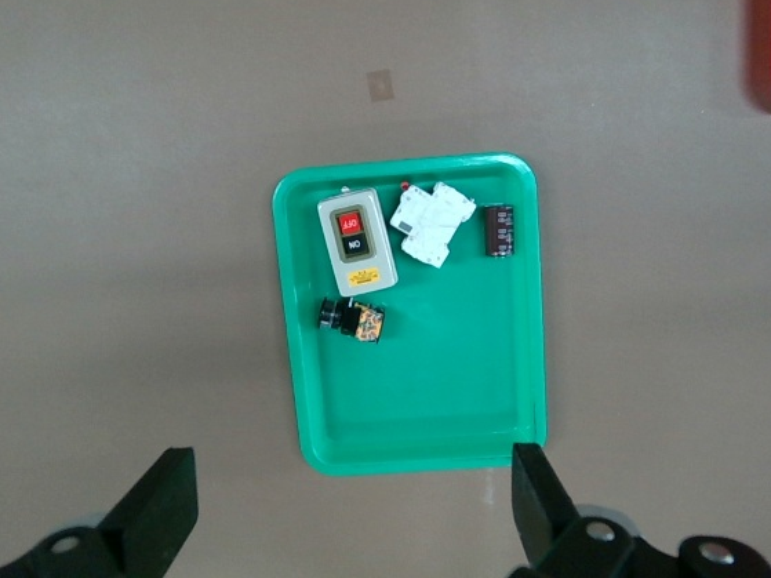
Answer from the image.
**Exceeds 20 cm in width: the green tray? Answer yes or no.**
yes

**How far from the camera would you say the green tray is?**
about 58.9 cm

